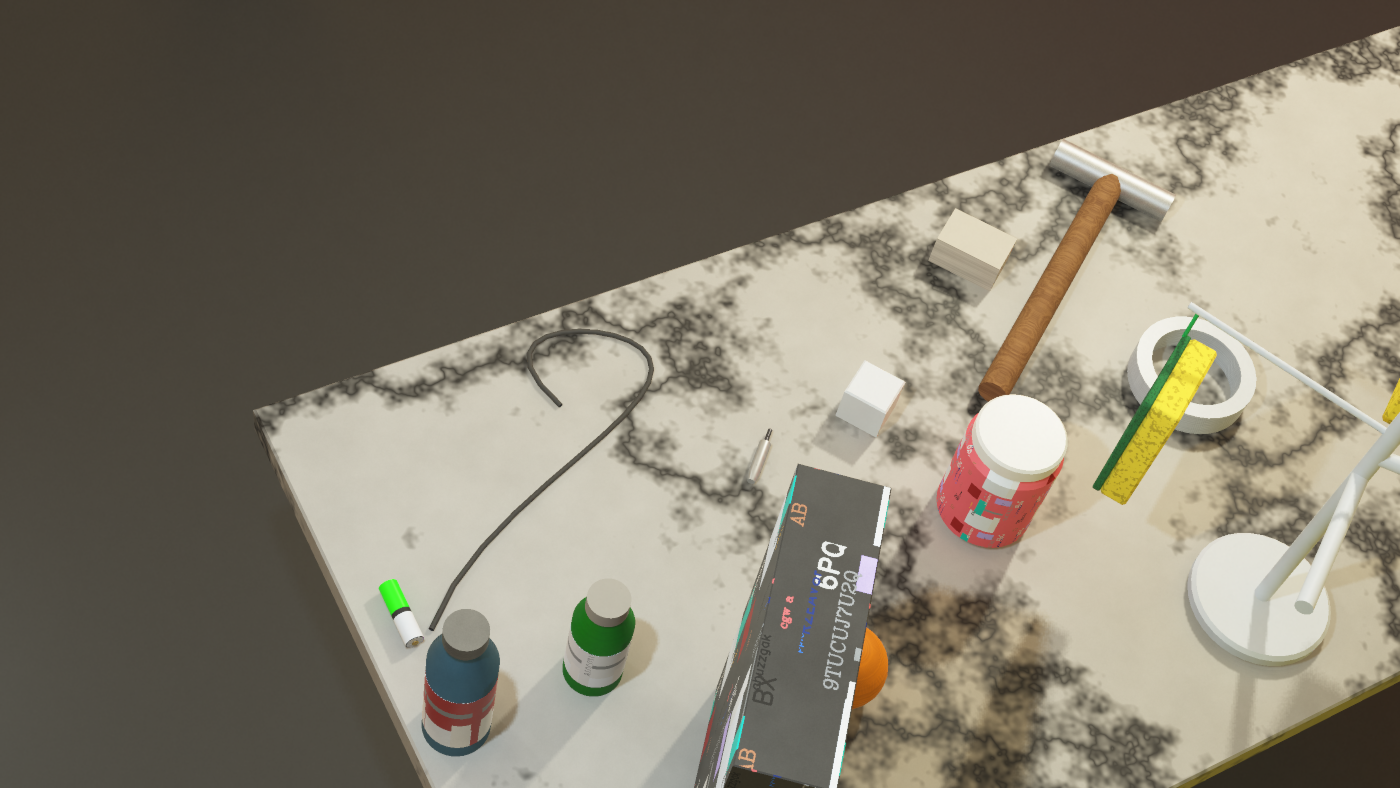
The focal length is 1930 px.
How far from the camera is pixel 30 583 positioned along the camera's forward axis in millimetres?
2043

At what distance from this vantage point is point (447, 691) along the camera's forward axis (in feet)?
4.075

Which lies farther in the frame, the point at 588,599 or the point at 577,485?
the point at 577,485

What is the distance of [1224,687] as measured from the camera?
4.744 feet

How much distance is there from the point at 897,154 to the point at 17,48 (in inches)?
45.07

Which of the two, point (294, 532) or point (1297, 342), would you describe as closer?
point (1297, 342)

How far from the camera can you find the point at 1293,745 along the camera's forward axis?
85.13 inches

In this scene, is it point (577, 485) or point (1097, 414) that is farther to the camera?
point (1097, 414)

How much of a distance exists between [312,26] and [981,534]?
56.32 inches

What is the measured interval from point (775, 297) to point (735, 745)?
0.615 m

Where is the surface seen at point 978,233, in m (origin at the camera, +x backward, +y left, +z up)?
(-1.620, -0.234, 0.135)

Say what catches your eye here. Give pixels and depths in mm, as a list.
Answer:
- battery [401,613]: 1363 mm
- plug [759,458]: 1487 mm

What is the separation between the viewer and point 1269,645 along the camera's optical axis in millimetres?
1456

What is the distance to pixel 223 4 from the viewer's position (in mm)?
2542

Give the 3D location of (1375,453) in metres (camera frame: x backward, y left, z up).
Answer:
(-1.307, -0.459, -0.040)

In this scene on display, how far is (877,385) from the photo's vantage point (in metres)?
1.508

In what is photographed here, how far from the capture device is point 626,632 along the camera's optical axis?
130.5cm

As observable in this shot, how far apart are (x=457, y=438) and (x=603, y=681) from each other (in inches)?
9.35
